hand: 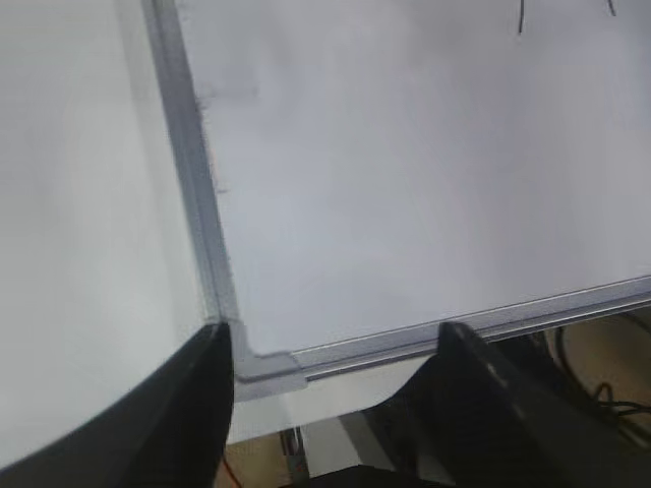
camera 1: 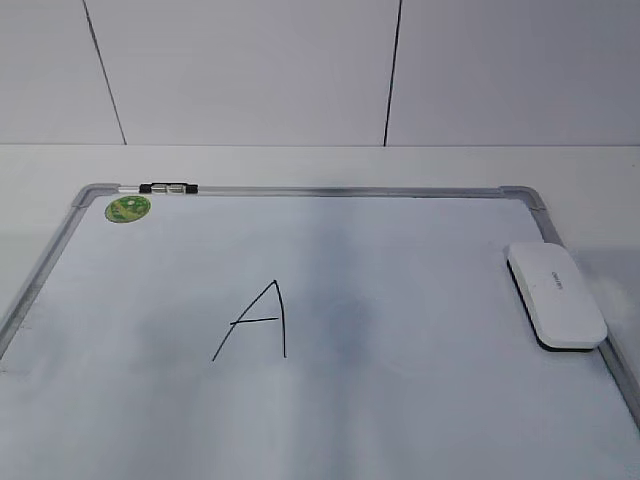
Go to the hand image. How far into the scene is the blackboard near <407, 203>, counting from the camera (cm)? 28.8 cm or so.
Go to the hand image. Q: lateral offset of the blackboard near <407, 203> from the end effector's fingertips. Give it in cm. For the blackboard near <407, 203>: 4.4 cm right.
